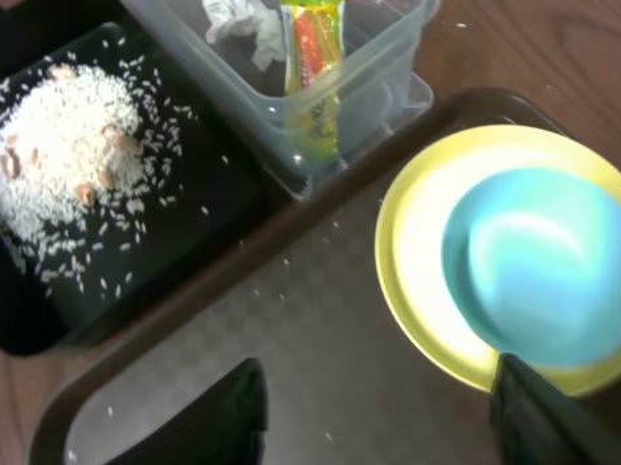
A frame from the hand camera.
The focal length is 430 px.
how much left or right till im lined up with the yellow plate seen at column 483, row 151
Answer in a sentence.
=> Taken left-right from the claw, the yellow plate seen at column 483, row 151 is located 3 inches right.
Tell me whether the jaws would still fall short of the yellow plate seen at column 483, row 151 once pushed 12 inches along their axis.
=> Nope
How far would my fingertips travel in a straight line to get to the light blue bowl seen at column 544, row 257? Answer in a sentence.
=> The distance from the fingertips to the light blue bowl seen at column 544, row 257 is 9 inches.
